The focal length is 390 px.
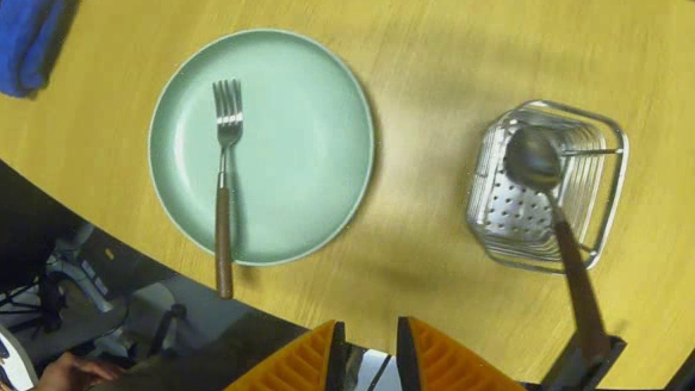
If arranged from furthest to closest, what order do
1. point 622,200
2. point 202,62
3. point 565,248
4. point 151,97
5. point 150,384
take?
1. point 150,384
2. point 151,97
3. point 202,62
4. point 622,200
5. point 565,248

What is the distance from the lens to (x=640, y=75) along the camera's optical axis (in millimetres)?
252

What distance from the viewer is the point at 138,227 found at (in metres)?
0.365

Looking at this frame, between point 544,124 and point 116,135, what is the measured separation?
1.346 feet

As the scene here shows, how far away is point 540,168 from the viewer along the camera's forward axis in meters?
0.256

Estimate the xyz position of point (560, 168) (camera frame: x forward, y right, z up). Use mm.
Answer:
(260, 159, 21)

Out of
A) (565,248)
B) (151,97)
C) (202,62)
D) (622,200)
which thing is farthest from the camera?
(151,97)

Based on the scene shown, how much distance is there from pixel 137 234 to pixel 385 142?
274 mm

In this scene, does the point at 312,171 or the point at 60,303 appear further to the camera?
the point at 60,303

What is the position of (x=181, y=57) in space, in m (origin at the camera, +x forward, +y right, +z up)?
(0.338, -0.165, 0.152)

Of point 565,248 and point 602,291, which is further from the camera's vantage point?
point 602,291

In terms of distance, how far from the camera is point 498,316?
0.299 metres

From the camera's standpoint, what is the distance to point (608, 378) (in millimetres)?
279

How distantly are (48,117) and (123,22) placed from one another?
18.0cm

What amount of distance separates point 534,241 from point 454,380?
0.218 metres

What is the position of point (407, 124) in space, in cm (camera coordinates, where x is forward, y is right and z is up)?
(30.2, 4.7, 6.4)

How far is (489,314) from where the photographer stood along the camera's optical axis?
0.986ft

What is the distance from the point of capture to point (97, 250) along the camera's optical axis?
833mm

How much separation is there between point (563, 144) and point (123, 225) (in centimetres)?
42.9

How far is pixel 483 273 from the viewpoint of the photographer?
0.982 ft

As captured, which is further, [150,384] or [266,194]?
[150,384]

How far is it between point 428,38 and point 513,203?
16.7 cm

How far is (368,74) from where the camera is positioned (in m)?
0.305
